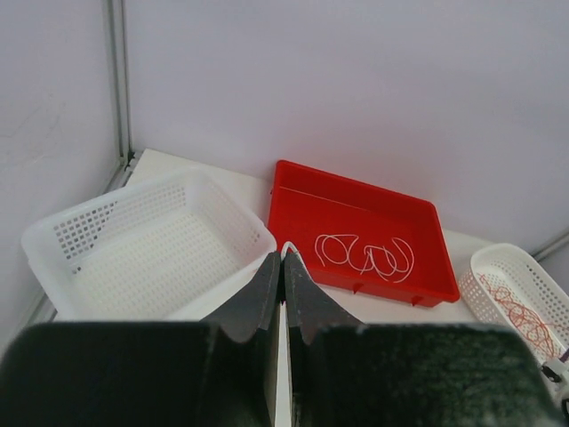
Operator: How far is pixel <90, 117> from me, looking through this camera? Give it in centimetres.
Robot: I'd estimate 66cm.
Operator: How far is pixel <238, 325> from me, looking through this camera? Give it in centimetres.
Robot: I'd estimate 7cm.
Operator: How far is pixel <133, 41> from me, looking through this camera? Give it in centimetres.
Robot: I'd estimate 66cm.
